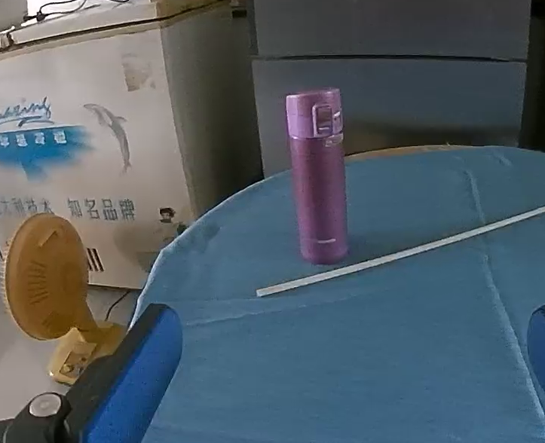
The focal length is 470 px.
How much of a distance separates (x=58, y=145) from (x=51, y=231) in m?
0.259

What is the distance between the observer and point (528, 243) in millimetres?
567

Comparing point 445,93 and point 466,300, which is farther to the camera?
point 445,93

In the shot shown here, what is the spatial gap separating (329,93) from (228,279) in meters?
0.264

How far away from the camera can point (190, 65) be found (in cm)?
116.5

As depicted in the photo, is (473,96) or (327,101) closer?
(327,101)

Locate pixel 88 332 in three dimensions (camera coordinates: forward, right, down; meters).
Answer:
(1.273, -0.552, 0.331)

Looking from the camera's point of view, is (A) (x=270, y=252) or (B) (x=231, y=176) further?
(B) (x=231, y=176)

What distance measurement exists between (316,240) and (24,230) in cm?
86.5

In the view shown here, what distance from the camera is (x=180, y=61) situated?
1.110 metres

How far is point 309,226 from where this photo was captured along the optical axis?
0.572 meters

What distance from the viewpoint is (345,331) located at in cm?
48.9

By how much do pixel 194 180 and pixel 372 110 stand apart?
0.525m

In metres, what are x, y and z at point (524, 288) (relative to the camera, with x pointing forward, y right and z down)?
(0.498, 0.301, 0.087)

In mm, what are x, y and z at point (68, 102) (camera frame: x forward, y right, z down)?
(1146, -565, -307)

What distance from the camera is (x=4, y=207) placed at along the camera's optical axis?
1.409 metres

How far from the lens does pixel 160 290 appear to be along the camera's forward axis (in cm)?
58.0

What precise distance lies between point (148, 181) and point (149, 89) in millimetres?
256

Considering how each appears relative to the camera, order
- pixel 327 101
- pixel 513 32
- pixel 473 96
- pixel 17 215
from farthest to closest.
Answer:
pixel 17 215, pixel 473 96, pixel 513 32, pixel 327 101

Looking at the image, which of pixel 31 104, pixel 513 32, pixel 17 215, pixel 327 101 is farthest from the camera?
pixel 17 215

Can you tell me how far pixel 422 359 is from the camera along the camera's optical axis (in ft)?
1.438

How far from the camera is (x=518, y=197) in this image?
67.1cm

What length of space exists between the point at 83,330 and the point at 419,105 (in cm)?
109.1
